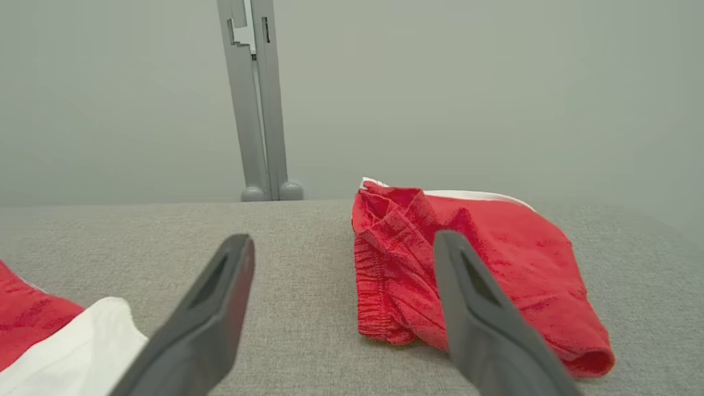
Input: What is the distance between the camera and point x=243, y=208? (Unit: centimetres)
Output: 42.0 cm.
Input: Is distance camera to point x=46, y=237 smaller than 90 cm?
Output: Yes.
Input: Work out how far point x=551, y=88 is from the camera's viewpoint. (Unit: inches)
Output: 25.5 in.
